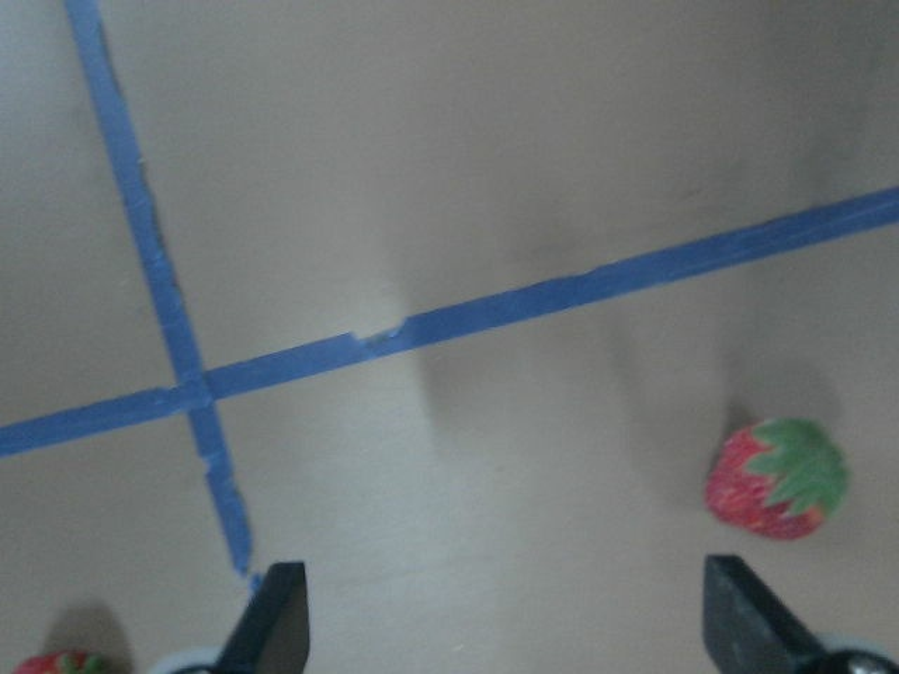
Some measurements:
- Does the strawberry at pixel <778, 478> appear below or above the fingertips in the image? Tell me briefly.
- The strawberry at pixel <778, 478> appears above the fingertips in the image.
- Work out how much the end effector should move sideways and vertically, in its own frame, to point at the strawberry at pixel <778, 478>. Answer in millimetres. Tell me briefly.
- Move the gripper 73mm to the right and 20mm up.
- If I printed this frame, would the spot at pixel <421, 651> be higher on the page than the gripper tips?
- No.
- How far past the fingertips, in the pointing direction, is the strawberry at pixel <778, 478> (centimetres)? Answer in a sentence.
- Counting only the direction the gripper points, the strawberry at pixel <778, 478> is ahead of the jaw tips by 1.2cm.
